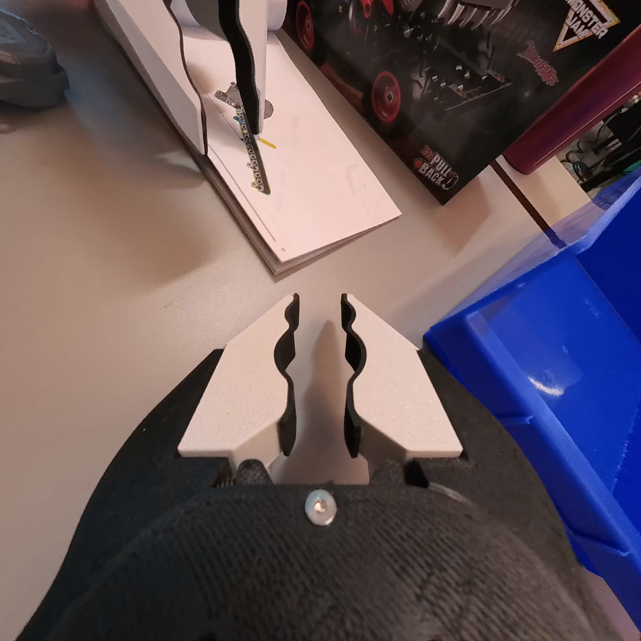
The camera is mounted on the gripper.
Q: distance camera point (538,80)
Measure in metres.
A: approx. 0.168 metres
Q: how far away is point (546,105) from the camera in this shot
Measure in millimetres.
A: approx. 172 millimetres
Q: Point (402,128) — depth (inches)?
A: approx. 9.2 inches
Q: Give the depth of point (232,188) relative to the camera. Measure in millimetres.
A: approx. 171 millimetres
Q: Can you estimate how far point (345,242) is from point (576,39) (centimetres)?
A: approx. 16.6 centimetres
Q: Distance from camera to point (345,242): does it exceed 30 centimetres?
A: no
